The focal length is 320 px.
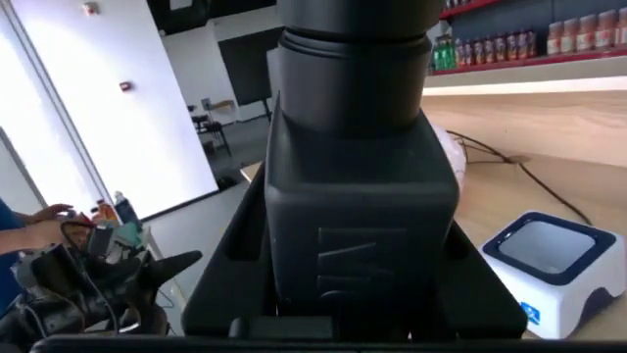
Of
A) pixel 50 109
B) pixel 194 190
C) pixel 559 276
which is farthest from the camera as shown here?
pixel 194 190

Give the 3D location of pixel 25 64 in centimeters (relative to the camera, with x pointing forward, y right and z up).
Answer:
(265.0, -240.1, 96.0)

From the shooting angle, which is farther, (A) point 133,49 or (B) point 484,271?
(A) point 133,49

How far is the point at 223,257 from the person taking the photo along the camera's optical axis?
0.261 ft

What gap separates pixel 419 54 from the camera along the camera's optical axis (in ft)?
0.21

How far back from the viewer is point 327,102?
2.58 inches

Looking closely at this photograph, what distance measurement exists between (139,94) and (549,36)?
3.22 m

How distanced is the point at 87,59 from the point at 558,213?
352.1cm

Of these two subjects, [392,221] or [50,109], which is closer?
[392,221]

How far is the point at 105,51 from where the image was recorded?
285.9 cm

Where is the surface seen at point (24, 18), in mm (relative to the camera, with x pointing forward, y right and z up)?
(2585, -2355, 1310)

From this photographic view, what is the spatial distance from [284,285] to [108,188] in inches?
142.62

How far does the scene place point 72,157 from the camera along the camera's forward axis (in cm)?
291.9

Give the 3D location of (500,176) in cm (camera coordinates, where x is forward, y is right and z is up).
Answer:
(57.8, 33.7, 0.3)

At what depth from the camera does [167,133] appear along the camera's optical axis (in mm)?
3226

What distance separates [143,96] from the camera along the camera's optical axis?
3065mm

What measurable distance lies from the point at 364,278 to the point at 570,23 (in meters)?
2.17

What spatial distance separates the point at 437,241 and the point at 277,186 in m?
0.03

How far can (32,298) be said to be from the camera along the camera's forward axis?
391 mm

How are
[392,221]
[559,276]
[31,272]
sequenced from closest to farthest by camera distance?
[392,221] → [559,276] → [31,272]

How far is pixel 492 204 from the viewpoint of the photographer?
0.51m

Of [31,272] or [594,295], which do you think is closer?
[594,295]

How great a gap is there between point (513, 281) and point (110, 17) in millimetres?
3577
